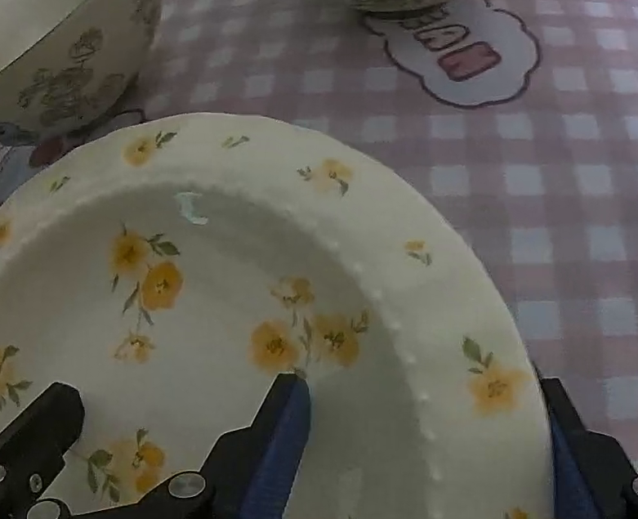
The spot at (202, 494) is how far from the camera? 7.8 cm
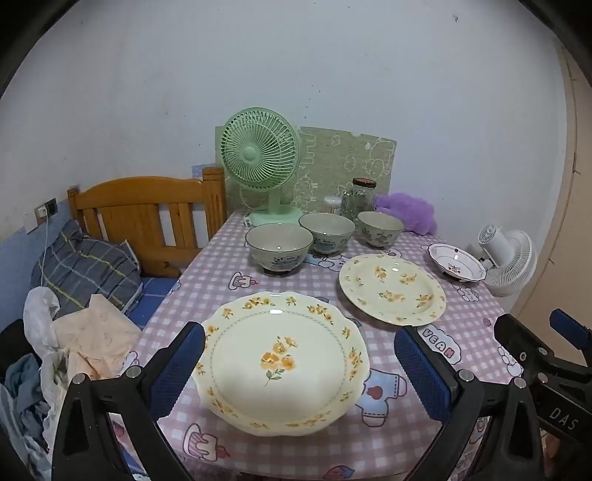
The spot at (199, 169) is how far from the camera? 69.8 cm
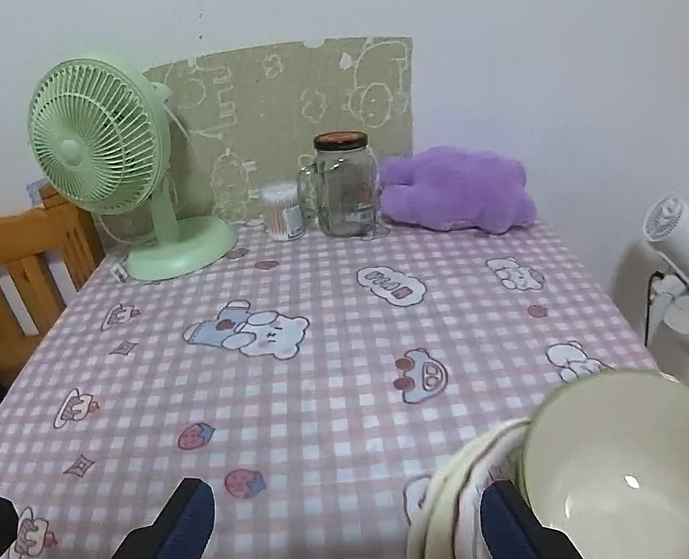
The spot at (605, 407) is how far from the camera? 17.2 cm
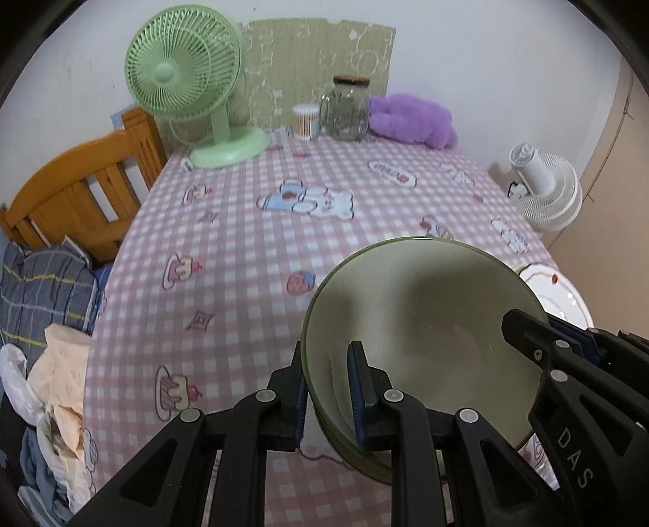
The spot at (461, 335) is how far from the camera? 14.4 cm
